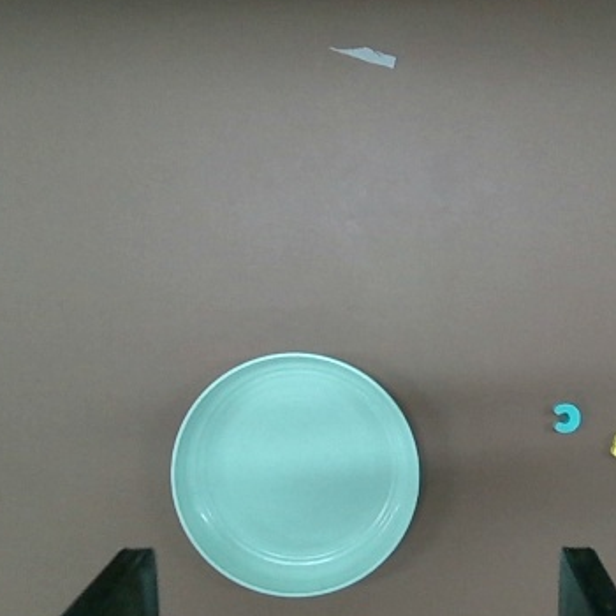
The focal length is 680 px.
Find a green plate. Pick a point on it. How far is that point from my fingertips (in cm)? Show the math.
Where the fingertips would meet: pixel (360, 563), depth: about 16.4 cm
Green plate: pixel (294, 463), depth: about 56.4 cm
Ahead = object depth - fingertip depth = 56.4 - 16.4 = 40.0 cm
Right of the fingertips: about -7.9 cm
Down from the fingertips: about 6.9 cm
Total distance = sqrt(ahead^2 + right^2 + down^2) = sqrt(40.0^2 + (-7.9)^2 + 6.9^2) = 41.4 cm
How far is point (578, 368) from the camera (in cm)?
57.0
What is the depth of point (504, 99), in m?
0.561
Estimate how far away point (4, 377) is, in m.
0.560
